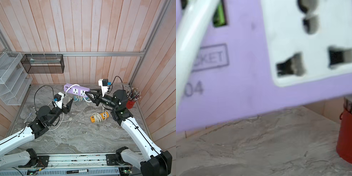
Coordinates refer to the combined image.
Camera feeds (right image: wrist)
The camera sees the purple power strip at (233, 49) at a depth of 3.2 inches.
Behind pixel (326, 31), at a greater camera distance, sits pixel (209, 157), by 19.6 inches.
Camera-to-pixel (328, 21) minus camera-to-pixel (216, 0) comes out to 1.0 inches.
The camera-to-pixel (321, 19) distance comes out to 3.6 inches.
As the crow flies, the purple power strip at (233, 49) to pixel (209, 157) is 21.9 inches.
